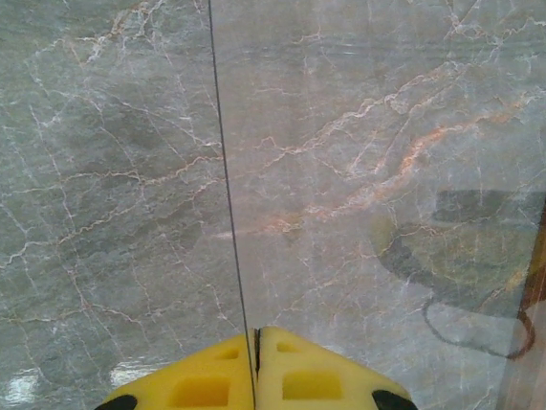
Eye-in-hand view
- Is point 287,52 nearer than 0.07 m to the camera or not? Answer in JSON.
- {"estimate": false}
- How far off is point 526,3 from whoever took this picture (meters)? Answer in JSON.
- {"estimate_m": 0.192}
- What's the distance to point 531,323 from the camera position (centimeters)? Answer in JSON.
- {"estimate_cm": 24.1}
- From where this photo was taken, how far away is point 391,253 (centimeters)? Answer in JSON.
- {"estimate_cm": 19.1}
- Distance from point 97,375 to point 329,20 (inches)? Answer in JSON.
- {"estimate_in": 6.8}
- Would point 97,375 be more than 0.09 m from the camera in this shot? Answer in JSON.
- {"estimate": true}
